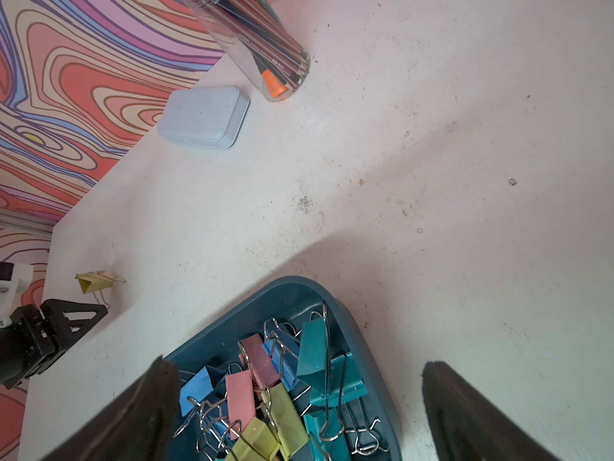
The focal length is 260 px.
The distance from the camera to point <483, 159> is 23.2 centimetres.
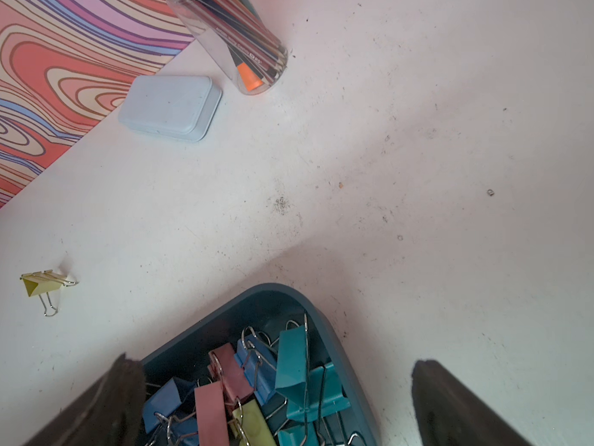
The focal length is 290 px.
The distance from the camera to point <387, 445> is 23.2 centimetres.
